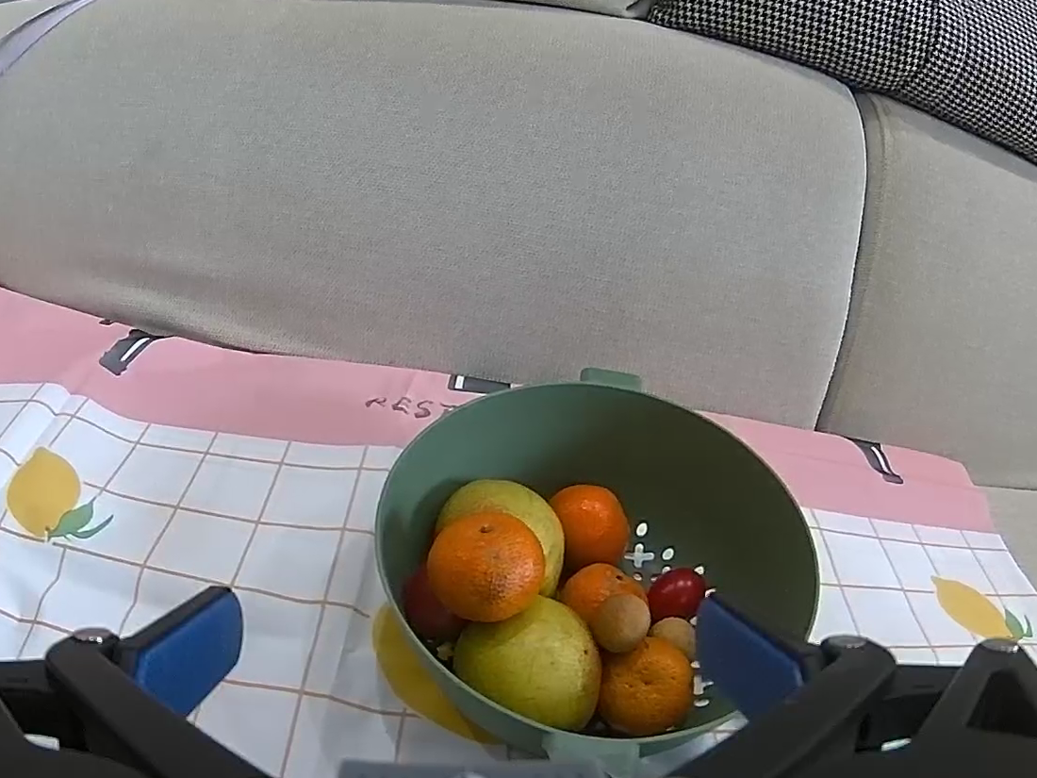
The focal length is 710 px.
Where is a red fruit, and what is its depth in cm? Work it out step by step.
Location: (416, 590)
Opposite edges: (406, 582), (451, 640)
Apparent size = √((451 - 406)² + (640 - 582)²) = 73 px
Physical size ≈ 3.1 cm
Depth = focal length × physical size / apparent size = 710 × 3.1 / 73 = 30.2 cm
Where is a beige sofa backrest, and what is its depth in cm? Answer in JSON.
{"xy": [452, 186], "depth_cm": 48.1}
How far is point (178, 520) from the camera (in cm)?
35.7
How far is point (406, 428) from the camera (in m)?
0.44
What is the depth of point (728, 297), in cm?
49.5
